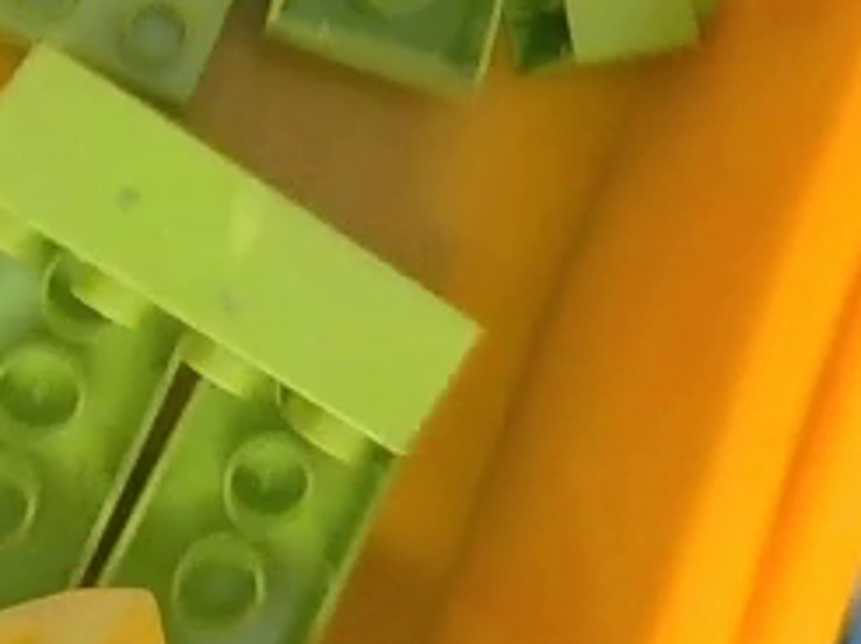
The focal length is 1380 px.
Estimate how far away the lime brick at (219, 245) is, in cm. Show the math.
Real span ≈ 1.9 cm
Endpoints: (175, 317), (260, 180)
Apparent span = √((260 - 175)² + (317 - 180)²) = 161 px
Distance from the camera = focal length × real span / apparent span = 1380 × 1.9 / 161 = 16.3 cm
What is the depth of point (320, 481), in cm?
19.9
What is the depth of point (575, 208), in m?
0.22
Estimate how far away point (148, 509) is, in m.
0.20
